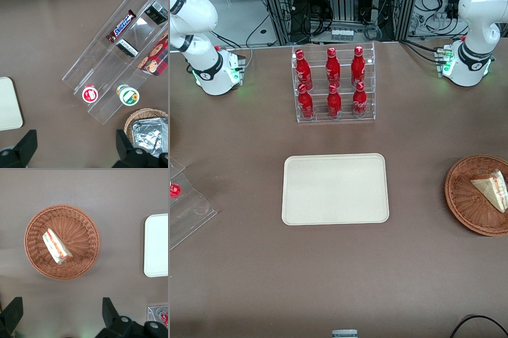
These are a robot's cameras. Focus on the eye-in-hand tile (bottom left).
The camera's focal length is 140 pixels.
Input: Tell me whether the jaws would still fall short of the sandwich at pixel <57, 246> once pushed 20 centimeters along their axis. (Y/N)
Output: Y
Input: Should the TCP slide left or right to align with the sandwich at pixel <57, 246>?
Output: Left
